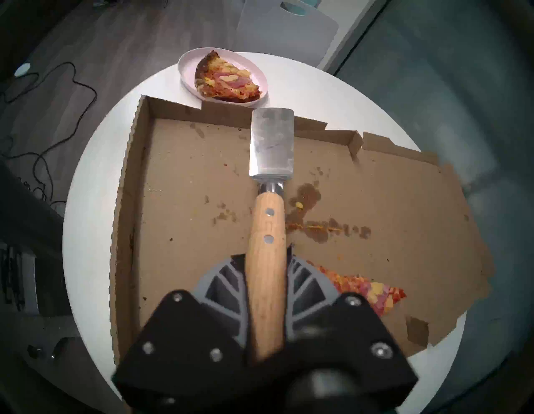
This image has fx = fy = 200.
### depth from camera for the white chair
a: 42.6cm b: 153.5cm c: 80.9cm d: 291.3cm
c

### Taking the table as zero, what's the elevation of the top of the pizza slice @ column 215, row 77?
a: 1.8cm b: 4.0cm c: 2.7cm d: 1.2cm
b

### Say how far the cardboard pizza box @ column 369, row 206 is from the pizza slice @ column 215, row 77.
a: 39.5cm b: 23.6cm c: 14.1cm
a

